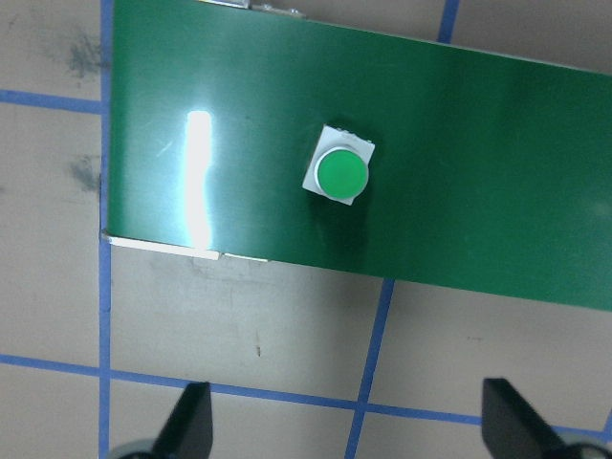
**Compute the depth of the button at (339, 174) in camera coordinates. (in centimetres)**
26.5 centimetres

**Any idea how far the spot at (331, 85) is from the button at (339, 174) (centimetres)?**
5.4 centimetres

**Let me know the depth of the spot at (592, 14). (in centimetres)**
31.5 centimetres

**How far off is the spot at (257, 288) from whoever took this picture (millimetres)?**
380 millimetres

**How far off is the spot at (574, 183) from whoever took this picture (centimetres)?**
28.5 centimetres

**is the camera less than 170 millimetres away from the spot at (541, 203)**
Nope

